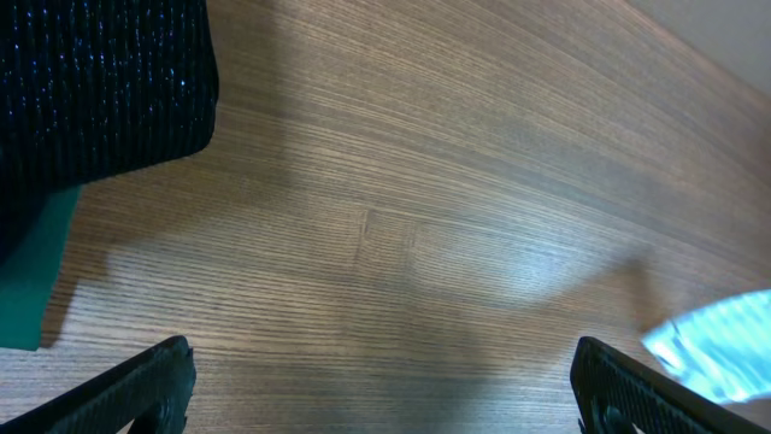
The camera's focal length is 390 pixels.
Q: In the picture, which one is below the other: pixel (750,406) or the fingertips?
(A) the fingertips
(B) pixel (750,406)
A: B
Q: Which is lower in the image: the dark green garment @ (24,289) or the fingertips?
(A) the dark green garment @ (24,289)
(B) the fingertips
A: B
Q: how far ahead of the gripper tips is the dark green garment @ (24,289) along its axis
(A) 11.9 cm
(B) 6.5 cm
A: B
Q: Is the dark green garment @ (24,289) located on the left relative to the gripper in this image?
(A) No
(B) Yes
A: B
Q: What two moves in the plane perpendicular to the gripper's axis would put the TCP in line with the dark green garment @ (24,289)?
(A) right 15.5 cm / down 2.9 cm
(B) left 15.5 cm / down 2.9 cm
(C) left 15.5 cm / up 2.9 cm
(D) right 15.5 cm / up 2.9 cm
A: B
